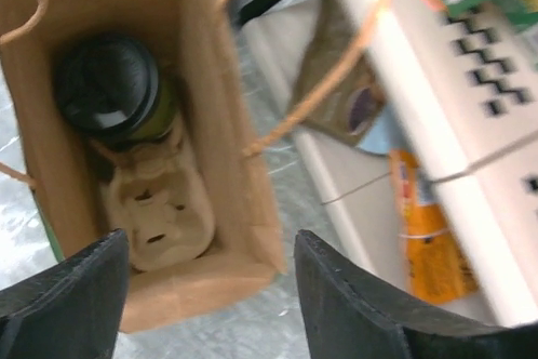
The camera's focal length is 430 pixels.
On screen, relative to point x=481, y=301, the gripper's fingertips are higher.
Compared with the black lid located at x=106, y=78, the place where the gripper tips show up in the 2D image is lower.
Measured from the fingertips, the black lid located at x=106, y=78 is 0.235 metres away.
